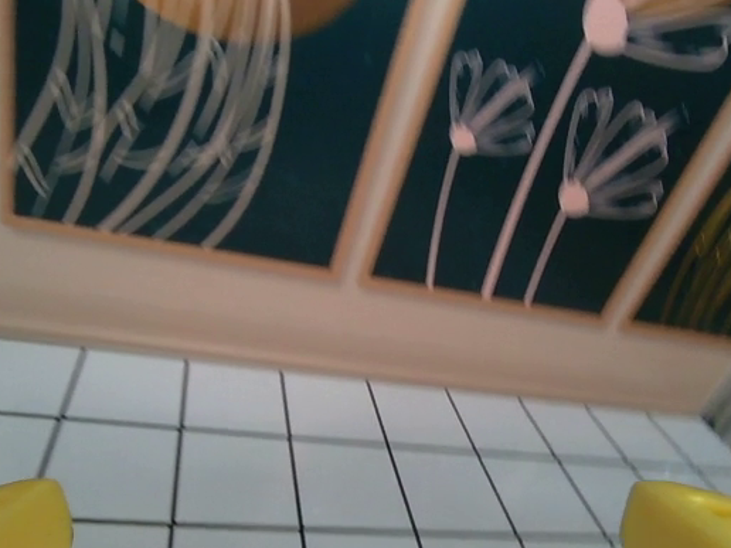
> How much farther away does the point at [700, 129] sit than the point at [374, 63]? Answer in m. Number only.
0.099
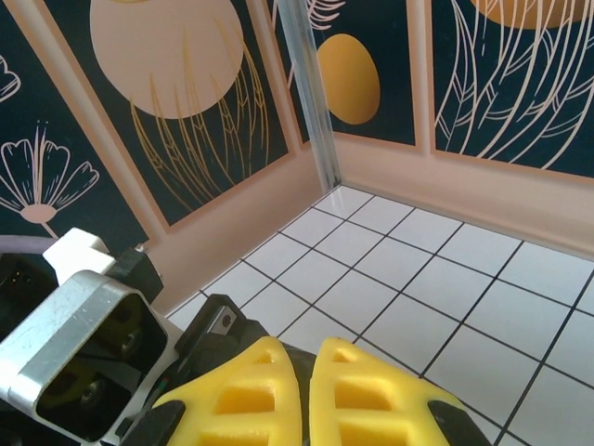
> How much farther away does the point at [334, 166] sit than the point at [557, 68]? Answer in m. Number only.
0.433
